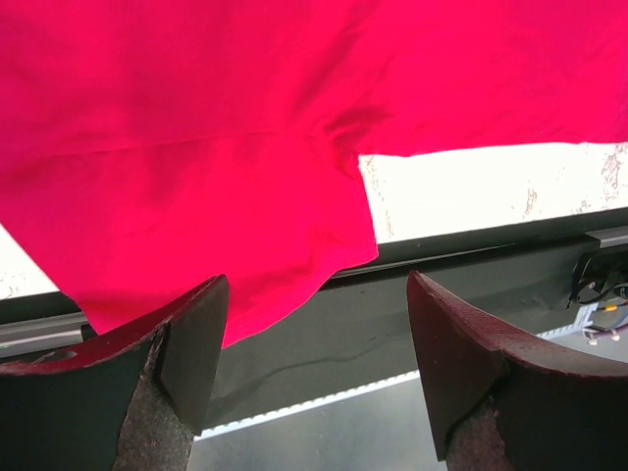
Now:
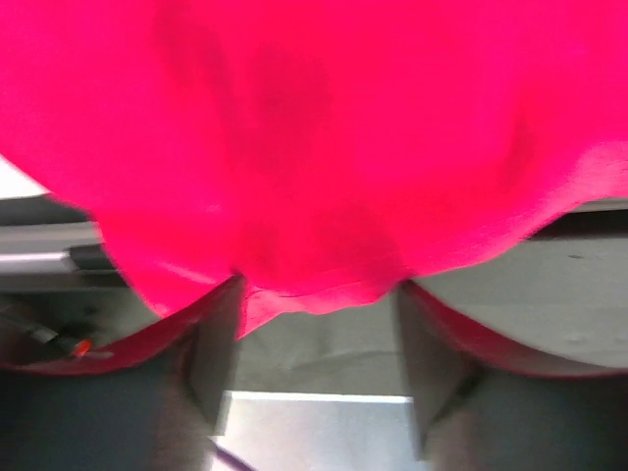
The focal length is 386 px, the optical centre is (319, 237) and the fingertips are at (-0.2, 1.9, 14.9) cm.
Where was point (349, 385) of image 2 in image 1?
[259, 405]
